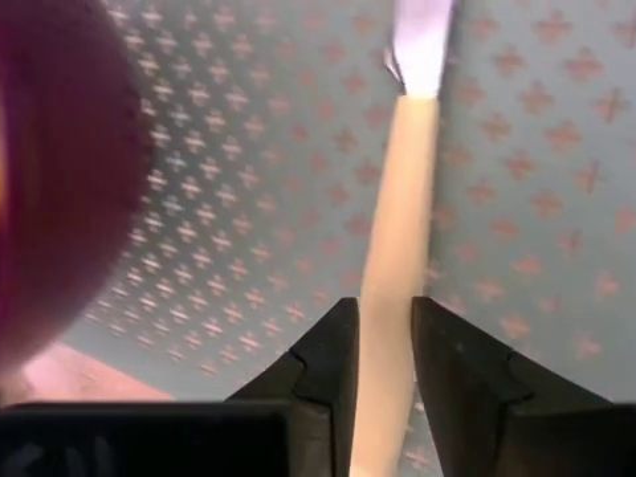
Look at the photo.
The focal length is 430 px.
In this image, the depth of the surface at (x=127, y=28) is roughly 0.162 m.
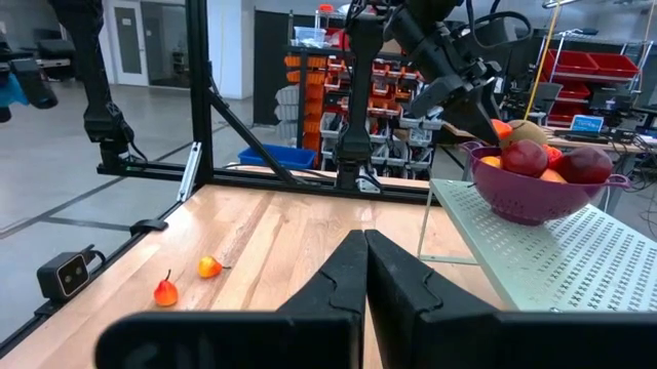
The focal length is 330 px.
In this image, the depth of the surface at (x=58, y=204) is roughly 2.557 m.
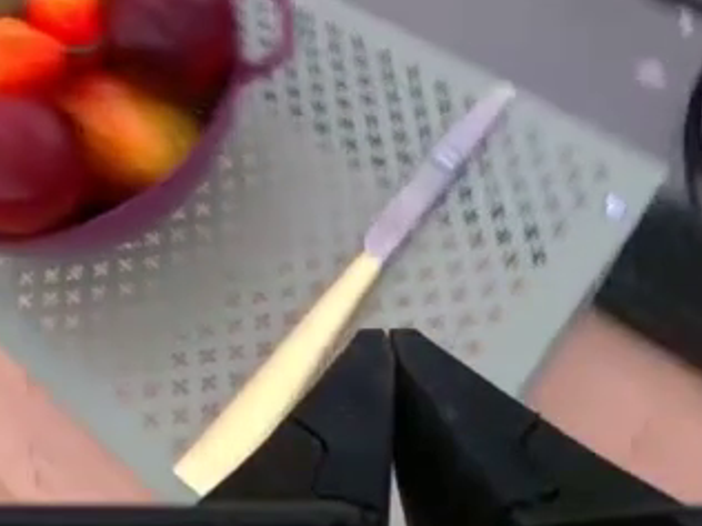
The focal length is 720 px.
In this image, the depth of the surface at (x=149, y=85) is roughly 0.256 m.
